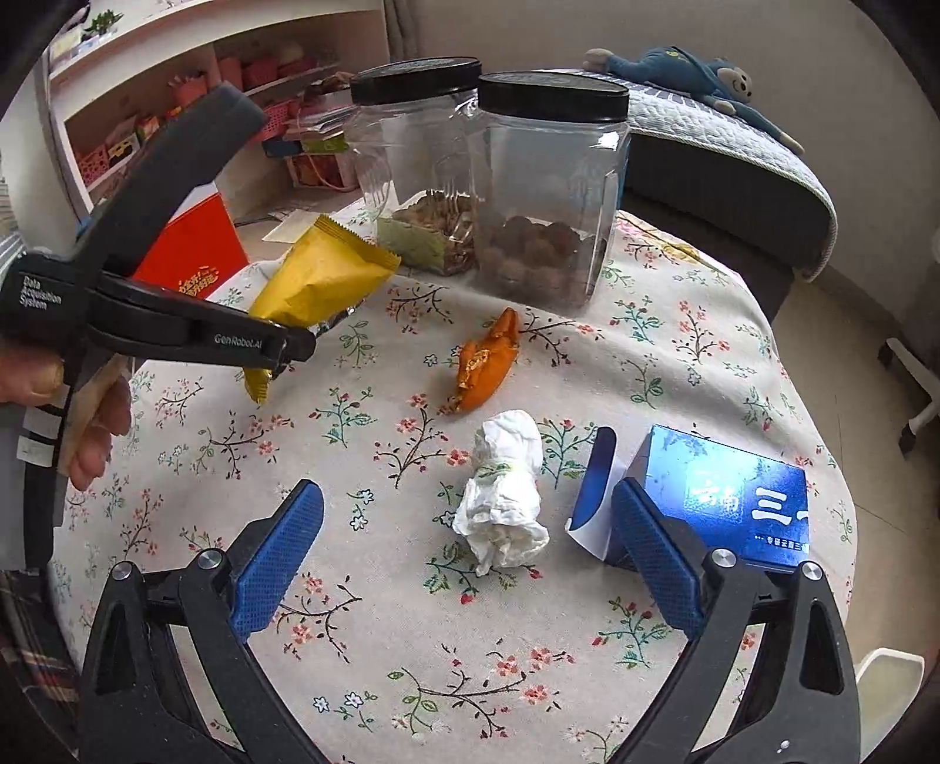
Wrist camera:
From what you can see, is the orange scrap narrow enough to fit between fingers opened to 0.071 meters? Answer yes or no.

Yes.

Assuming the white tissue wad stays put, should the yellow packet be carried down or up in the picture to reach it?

Down.

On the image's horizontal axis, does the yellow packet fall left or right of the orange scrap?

Left.

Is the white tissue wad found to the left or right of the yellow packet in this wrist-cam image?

Right.

